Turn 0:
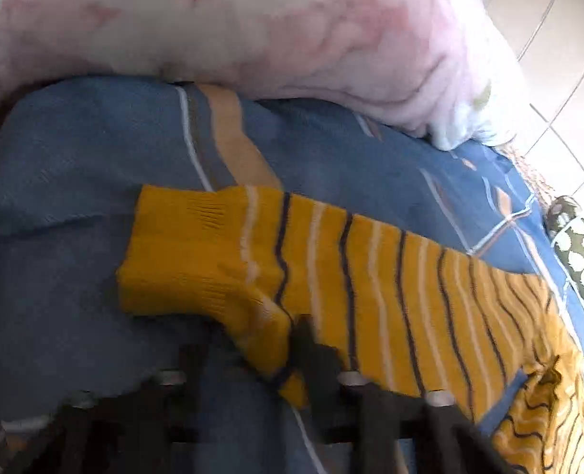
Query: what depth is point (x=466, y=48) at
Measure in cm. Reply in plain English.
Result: 23.1 cm or so.
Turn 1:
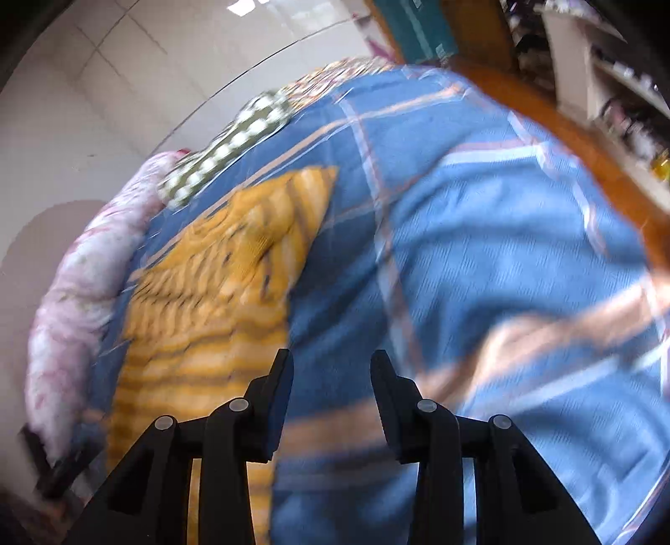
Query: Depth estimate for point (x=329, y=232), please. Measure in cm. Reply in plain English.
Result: Somewhere near 24.1 cm.
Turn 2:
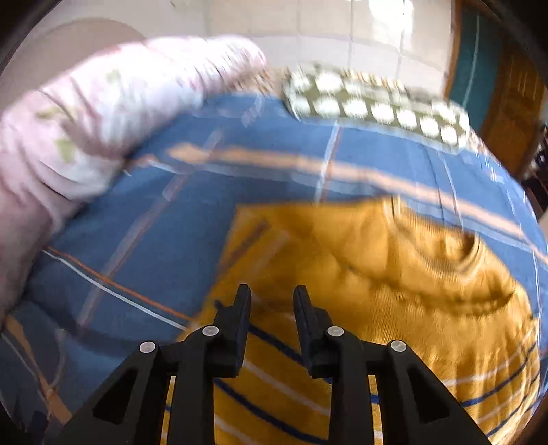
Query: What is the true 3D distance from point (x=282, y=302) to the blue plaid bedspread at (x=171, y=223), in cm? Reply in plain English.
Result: Around 16.5 cm, point to point.
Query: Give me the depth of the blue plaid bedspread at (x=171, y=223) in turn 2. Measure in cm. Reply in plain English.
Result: 23.5 cm or so.
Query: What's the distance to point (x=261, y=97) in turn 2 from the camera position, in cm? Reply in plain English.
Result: Close to 44.4 cm.
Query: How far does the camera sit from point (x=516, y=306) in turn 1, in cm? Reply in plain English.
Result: I'd estimate 12.9 cm.
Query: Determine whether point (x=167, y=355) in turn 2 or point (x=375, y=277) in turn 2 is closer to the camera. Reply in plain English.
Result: Going with point (x=167, y=355) in turn 2.
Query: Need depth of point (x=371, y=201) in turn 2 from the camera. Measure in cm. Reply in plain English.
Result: Around 23.2 cm.
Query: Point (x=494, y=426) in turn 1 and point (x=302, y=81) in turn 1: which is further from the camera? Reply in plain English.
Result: Probably point (x=302, y=81) in turn 1.
